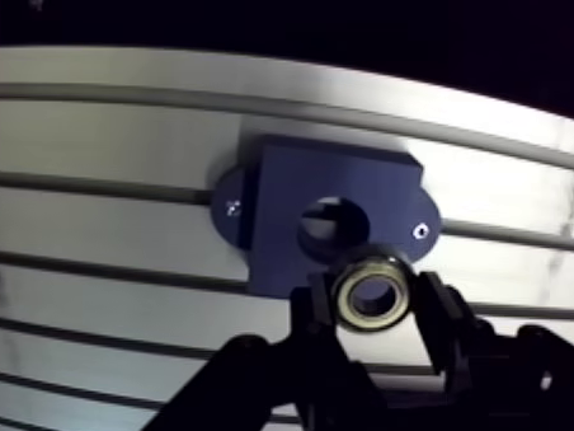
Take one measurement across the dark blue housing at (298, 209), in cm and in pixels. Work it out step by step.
Actual span ≈ 10.1 cm
Edges: (221, 232), (420, 175)
Apparent span = sqrt((420 - 221)^2 + (232 - 175)^2) = 207 px
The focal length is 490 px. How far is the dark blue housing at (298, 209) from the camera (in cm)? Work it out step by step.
Depth = focal length * actual span / apparent span = 490 * 10.1 / 207 = 23.9 cm
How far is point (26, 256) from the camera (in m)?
0.265
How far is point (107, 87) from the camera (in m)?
0.226
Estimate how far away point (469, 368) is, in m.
0.110
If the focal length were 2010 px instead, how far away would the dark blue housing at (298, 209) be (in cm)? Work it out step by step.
Depth = focal length * actual span / apparent span = 2010 * 10.1 / 207 = 98.1 cm
